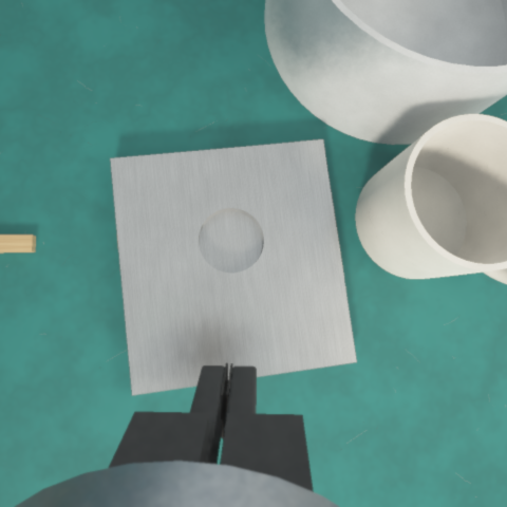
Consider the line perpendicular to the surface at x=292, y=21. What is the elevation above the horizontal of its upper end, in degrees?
1 degree

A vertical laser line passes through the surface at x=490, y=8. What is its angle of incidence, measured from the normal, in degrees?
0 degrees

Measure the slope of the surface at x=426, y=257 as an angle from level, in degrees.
90 degrees

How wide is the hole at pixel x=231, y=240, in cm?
4cm

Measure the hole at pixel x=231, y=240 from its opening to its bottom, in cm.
1cm

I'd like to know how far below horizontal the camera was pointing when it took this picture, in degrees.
81 degrees

